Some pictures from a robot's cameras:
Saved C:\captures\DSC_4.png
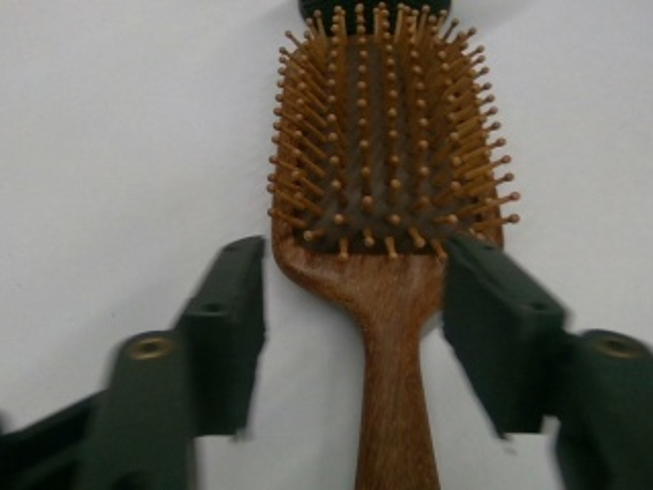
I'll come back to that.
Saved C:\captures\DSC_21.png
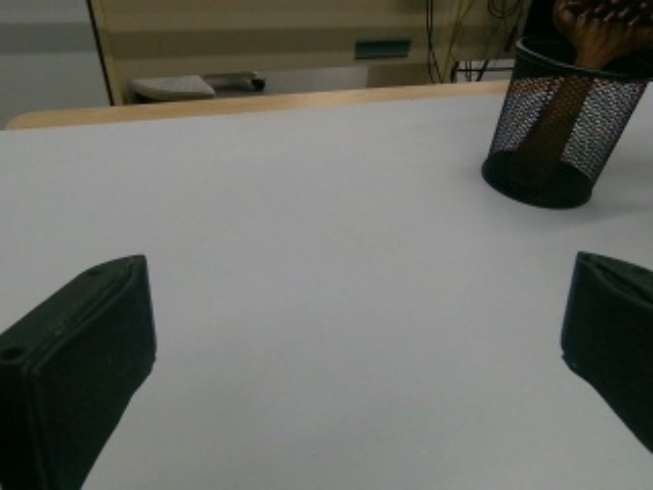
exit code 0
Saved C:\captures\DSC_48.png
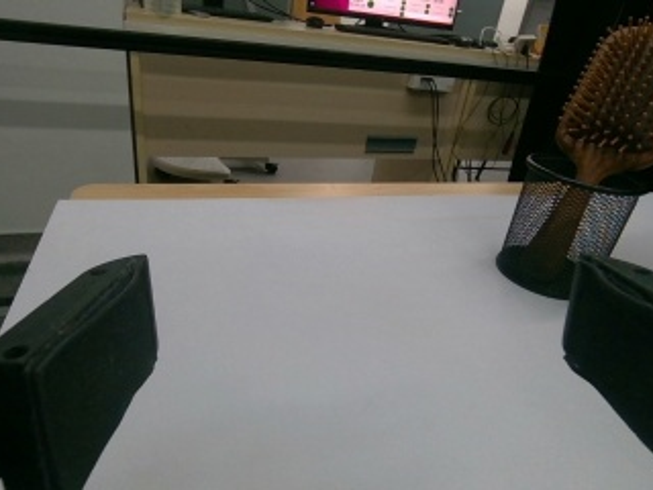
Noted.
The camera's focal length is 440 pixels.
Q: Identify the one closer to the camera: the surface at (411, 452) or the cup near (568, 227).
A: the surface at (411, 452)
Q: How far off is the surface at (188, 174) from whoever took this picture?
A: 75.3 inches
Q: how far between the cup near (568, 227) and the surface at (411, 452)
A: 8.8 inches
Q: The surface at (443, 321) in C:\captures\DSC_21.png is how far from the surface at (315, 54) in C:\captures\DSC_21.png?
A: 56.2 inches
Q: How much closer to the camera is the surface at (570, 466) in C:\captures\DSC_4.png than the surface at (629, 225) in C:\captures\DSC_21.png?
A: 9.9 inches
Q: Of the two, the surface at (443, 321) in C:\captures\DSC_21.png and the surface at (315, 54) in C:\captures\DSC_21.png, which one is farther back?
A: the surface at (315, 54) in C:\captures\DSC_21.png
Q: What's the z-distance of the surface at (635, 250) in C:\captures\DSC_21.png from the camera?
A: 11.6 inches
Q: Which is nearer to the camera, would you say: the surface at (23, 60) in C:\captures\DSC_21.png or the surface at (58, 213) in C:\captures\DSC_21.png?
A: the surface at (58, 213) in C:\captures\DSC_21.png
